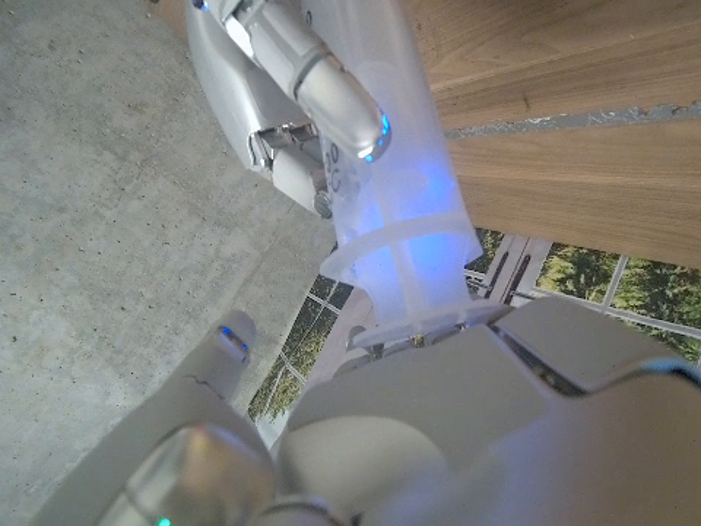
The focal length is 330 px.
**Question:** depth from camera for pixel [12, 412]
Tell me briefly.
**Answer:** Pixel [12, 412] is at a depth of 820 millimeters.

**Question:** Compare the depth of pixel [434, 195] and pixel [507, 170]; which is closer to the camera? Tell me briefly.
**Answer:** Comparing pixel [434, 195] with pixel [507, 170], the nearer to the camera is pixel [434, 195].

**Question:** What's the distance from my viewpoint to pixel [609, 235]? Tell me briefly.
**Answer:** The range from the camera to pixel [609, 235] is 458 millimeters.

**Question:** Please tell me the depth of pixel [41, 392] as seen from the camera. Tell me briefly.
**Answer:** The camera sees pixel [41, 392] at a depth of 839 millimeters.

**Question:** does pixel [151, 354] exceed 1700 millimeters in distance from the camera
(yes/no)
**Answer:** no

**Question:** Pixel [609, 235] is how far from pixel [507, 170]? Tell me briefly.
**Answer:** As the crow flies, pixel [507, 170] to pixel [609, 235] is 180 millimeters.

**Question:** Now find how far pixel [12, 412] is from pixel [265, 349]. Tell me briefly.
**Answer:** distance from pixel [265, 349] to pixel [12, 412] is roughly 556 millimeters

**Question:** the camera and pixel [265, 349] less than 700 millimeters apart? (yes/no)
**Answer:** no

